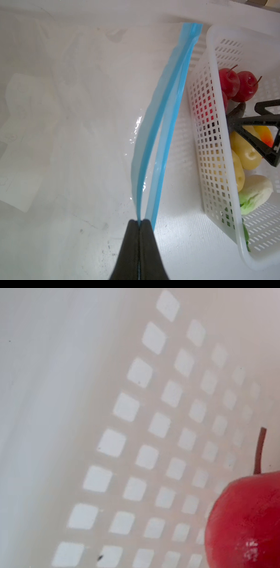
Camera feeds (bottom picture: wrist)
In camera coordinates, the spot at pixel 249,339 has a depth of fourteen centimetres.
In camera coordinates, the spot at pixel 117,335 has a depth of eleven centimetres.
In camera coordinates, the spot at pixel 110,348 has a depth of eleven centimetres.
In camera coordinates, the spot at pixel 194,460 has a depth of fourteen centimetres.
